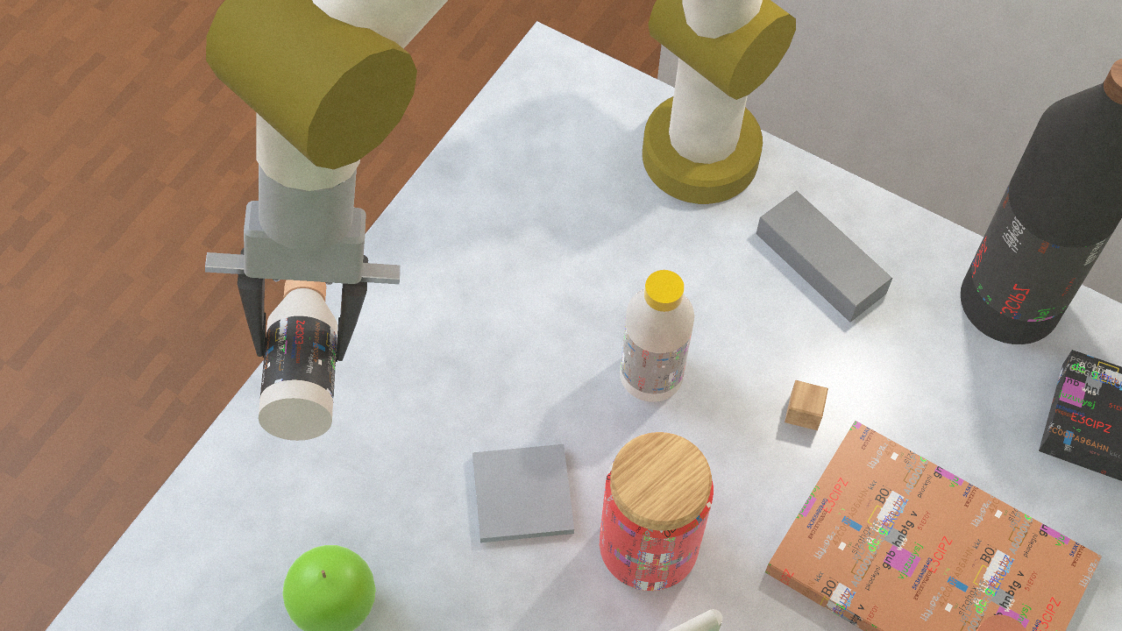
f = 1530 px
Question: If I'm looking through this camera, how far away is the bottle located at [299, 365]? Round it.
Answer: Depth: 104 centimeters.

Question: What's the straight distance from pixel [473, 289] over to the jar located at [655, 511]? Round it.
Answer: About 33 centimeters, straight-line.

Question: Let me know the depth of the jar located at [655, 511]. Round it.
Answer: 109 centimeters, roughly.

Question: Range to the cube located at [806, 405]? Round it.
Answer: 125 centimeters or so.

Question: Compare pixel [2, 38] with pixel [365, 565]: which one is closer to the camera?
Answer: I'd say pixel [365, 565].

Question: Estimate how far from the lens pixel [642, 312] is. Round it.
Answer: Estimated at 119 centimeters.

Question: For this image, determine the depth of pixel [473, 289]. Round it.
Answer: Roughly 134 centimeters.

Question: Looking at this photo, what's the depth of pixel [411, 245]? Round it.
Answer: I'd say 136 centimeters.

